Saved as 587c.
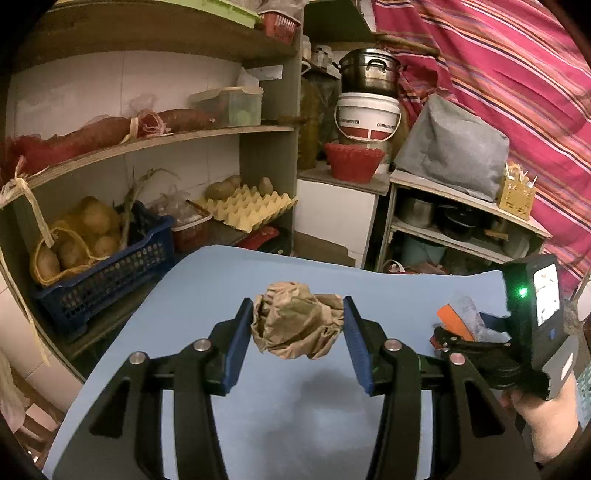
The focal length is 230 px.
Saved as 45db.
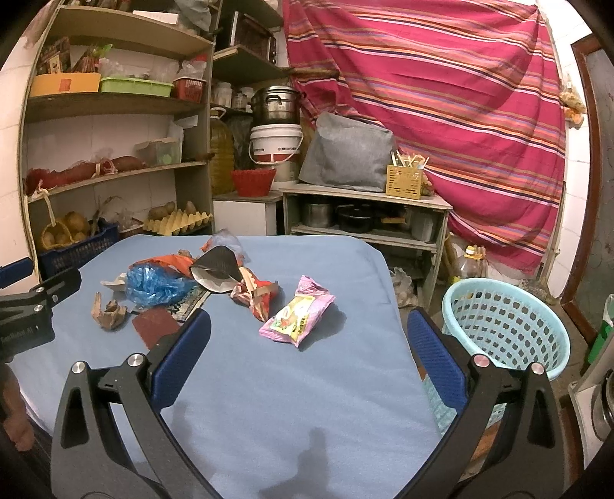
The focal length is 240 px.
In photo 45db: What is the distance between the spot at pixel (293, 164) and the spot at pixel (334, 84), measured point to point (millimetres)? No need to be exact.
That's roughly 553 mm.

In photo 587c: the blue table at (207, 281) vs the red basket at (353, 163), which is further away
The red basket is the more distant one.

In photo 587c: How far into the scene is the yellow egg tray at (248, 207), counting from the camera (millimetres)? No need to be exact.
I'd estimate 726 mm.

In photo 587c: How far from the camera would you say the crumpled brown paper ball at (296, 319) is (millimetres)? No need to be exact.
Estimated at 97 mm.

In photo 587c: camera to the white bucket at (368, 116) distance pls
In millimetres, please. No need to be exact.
The depth is 829 mm.

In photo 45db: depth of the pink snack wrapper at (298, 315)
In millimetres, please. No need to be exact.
Roughly 261 mm from the viewpoint.

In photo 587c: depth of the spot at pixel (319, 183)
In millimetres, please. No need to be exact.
Close to 802 mm.

